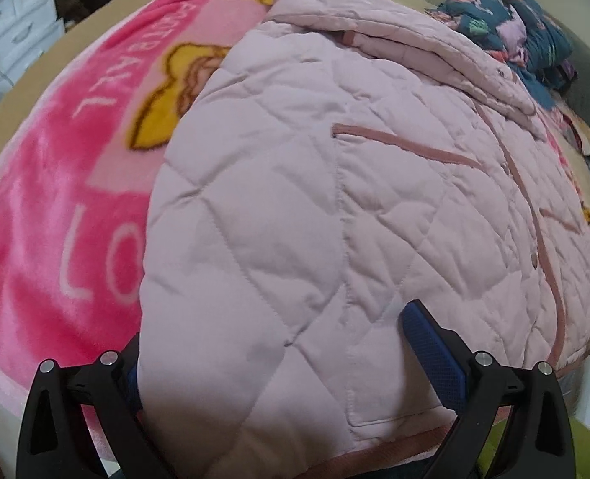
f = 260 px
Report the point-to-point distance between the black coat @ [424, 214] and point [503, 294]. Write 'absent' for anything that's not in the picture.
absent
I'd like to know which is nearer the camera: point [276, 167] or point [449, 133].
Point [276, 167].
